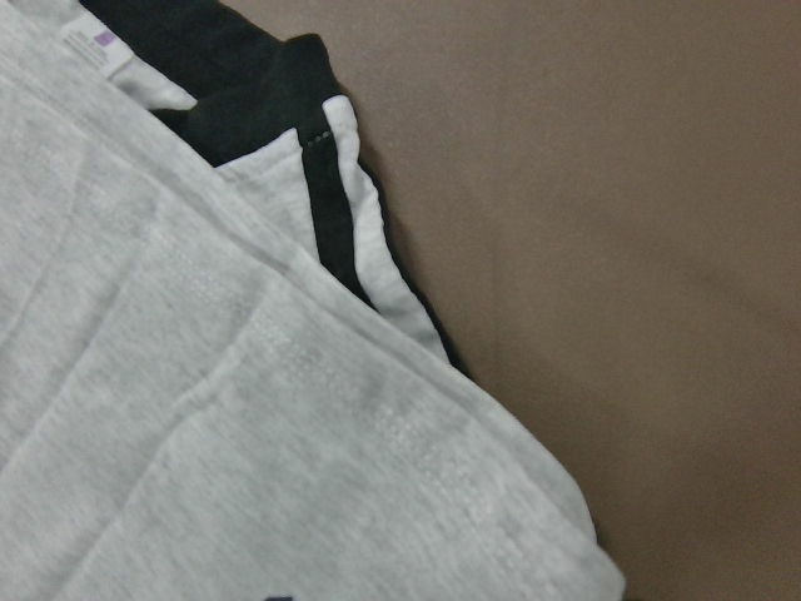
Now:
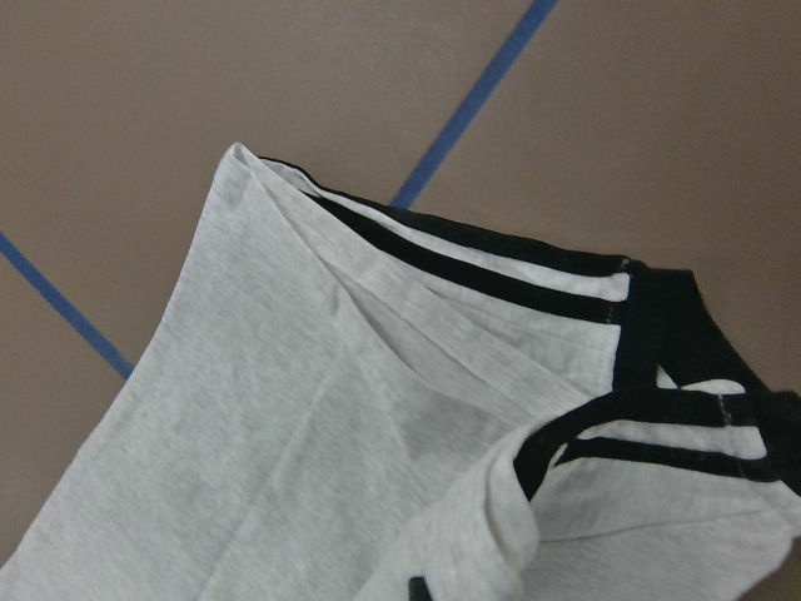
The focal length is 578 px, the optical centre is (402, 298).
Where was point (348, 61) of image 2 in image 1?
out of view
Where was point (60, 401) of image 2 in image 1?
out of view
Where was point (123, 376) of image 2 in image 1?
out of view
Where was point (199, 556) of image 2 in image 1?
out of view
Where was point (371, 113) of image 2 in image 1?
out of view
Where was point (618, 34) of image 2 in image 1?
out of view
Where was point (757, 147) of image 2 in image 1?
out of view
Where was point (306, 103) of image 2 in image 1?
out of view
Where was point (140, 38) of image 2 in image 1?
out of view
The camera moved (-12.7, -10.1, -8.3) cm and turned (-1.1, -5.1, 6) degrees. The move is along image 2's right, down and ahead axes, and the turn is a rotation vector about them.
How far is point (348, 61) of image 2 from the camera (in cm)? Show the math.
Same point in image 1: out of view, so can't triangulate
Estimated depth ≈ 30.5 cm
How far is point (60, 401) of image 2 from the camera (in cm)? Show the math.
Same point in image 1: out of view, so can't triangulate
Estimated depth ≈ 34.8 cm
